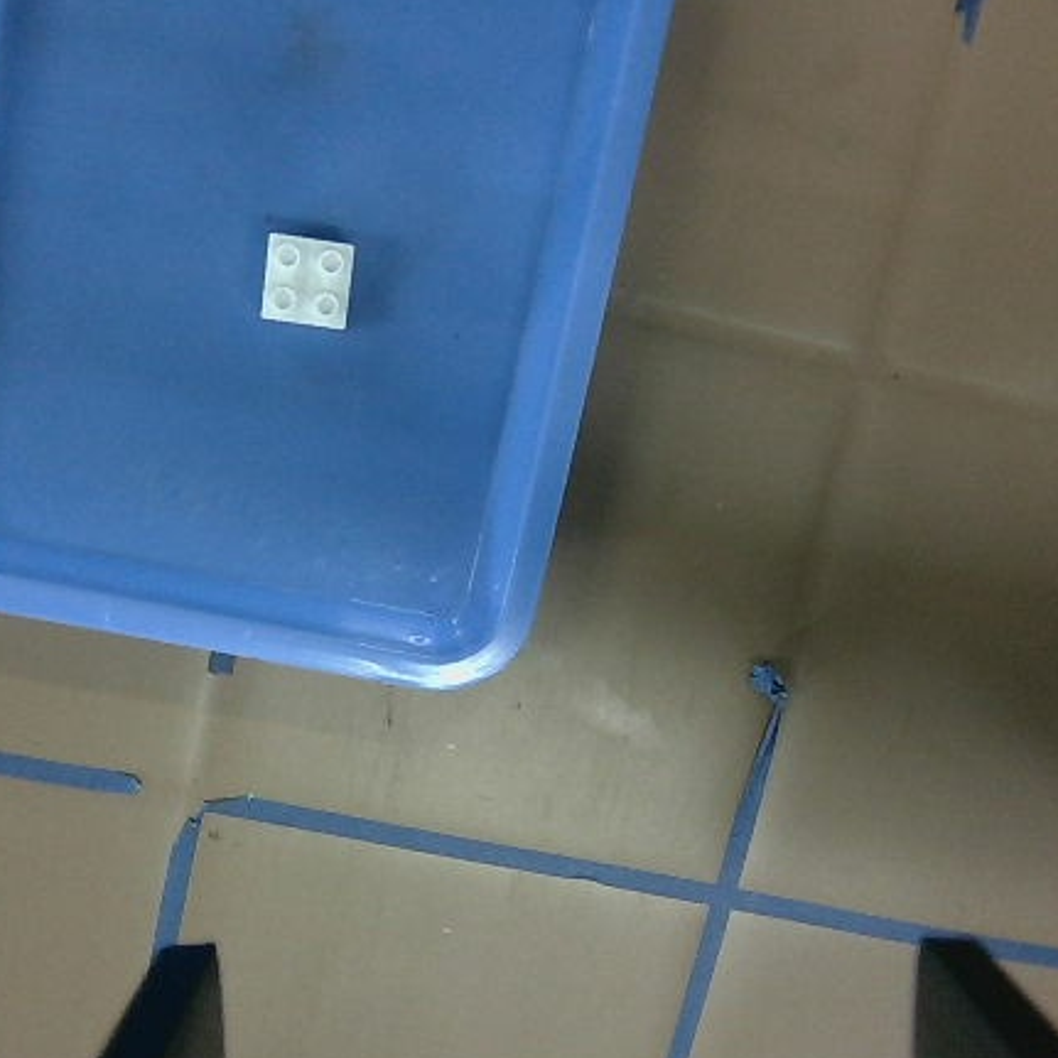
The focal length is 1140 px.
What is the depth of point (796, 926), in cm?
51.8
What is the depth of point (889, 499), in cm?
48.6
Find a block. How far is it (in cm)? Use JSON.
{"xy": [308, 271], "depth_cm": 42.6}
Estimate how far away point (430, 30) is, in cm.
43.3
